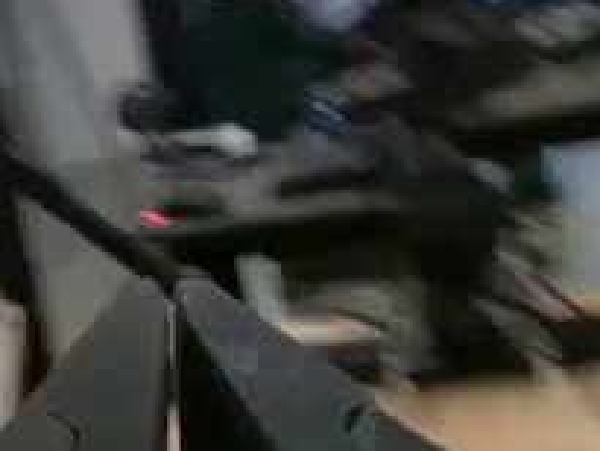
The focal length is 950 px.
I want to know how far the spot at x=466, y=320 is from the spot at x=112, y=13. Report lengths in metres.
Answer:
4.710m
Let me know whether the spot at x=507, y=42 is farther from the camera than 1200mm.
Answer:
No
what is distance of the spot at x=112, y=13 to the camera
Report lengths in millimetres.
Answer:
5178mm
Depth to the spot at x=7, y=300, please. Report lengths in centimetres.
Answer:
81.6cm
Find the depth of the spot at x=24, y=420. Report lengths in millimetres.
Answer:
70mm
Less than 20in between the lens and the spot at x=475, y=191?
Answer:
No
